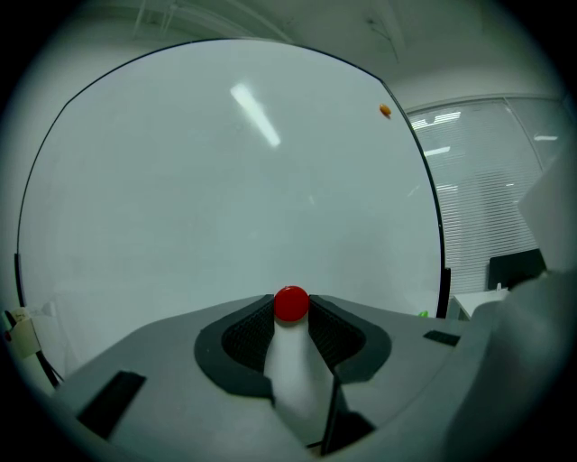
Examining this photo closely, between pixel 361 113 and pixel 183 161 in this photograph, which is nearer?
pixel 183 161

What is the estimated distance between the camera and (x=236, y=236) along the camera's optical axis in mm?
104

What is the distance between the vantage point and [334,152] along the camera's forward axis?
0.455 feet

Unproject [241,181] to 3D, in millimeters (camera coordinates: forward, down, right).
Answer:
(110, -42, -42)

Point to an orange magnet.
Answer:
[385, 112]

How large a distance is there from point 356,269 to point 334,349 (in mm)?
81

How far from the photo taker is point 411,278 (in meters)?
0.149

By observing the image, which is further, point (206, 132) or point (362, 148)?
point (362, 148)

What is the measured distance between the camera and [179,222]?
3.67 inches

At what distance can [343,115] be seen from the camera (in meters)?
0.154

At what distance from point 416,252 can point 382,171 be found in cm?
12.7

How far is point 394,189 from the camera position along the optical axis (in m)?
0.158

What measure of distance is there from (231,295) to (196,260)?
39mm

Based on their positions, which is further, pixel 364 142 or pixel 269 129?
pixel 364 142

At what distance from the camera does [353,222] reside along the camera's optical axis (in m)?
0.133

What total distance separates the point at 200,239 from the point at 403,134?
0.380 metres

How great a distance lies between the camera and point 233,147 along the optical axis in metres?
0.111

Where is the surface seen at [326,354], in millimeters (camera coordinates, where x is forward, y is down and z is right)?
(72, 85, 25)

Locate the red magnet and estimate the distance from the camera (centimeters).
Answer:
(290, 304), 9.8 centimeters

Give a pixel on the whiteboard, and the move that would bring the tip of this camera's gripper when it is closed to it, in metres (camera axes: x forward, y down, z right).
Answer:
[224,199], offset (-0.005, -0.078, -0.062)
